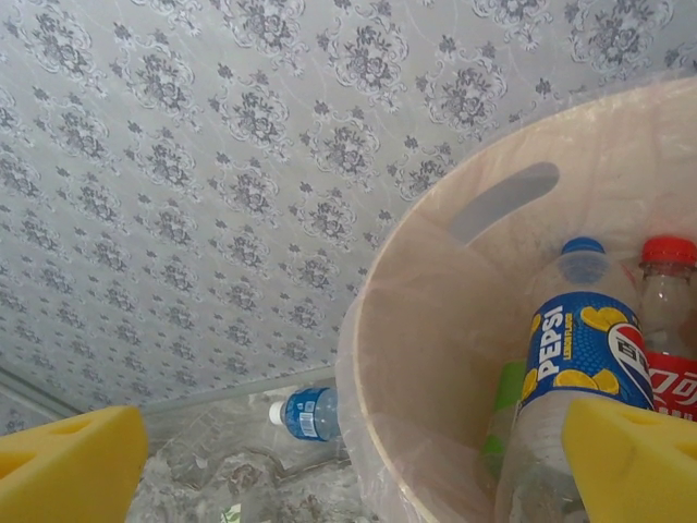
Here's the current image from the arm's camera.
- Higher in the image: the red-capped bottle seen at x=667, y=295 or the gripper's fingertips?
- In the image, the red-capped bottle seen at x=667, y=295 appears higher than the gripper's fingertips.
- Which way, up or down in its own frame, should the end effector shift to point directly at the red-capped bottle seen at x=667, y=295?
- Go down.
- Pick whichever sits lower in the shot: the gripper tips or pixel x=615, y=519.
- In the shot, pixel x=615, y=519 appears lower than the gripper tips.
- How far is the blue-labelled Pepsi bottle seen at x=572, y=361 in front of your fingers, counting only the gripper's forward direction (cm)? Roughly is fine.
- Approx. 9 centimeters.
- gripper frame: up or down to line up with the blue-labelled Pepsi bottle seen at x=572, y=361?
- Go down.
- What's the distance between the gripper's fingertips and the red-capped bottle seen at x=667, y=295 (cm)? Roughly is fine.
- approx 28 centimeters
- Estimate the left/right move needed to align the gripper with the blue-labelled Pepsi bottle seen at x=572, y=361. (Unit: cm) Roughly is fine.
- My estimate is 10 centimeters right.
